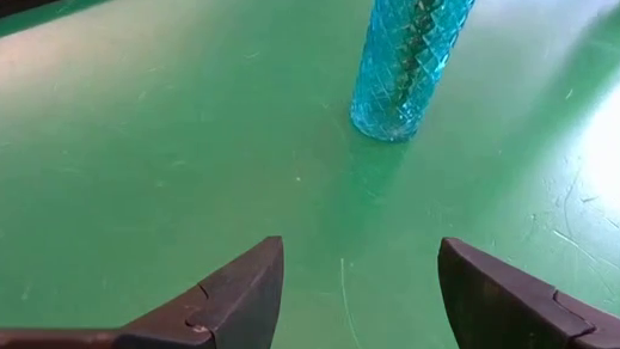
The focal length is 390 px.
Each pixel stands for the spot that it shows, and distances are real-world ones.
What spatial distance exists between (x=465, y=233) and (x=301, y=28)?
23.2cm

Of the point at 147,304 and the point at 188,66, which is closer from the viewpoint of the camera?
the point at 147,304

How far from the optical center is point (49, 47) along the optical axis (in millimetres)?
307

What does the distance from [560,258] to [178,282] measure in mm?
234

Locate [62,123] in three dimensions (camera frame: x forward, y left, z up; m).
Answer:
(0.264, 0.168, 0.034)

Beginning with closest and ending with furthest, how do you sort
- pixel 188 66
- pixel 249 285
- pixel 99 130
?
1. pixel 249 285
2. pixel 99 130
3. pixel 188 66

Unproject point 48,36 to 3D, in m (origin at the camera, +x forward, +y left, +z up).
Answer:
(0.314, 0.210, 0.111)

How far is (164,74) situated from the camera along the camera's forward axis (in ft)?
0.994

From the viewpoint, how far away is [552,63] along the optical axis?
369mm

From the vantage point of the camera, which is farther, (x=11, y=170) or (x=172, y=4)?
(x=172, y=4)

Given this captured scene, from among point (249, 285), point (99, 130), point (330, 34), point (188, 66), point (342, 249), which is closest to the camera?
point (249, 285)

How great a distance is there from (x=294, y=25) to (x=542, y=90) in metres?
0.231

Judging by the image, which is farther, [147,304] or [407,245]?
[407,245]

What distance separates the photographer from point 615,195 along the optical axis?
10.96 inches

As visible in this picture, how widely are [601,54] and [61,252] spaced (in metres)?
0.495

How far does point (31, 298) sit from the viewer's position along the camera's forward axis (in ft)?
0.640

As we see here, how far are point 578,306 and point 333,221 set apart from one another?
0.589 feet

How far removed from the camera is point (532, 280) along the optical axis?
2.93 inches

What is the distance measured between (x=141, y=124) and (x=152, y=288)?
4.73 inches

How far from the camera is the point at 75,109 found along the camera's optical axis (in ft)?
0.894

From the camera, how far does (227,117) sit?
11.14 inches

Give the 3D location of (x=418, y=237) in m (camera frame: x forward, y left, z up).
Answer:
(0.241, -0.068, -0.040)

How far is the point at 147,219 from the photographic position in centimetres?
22.8
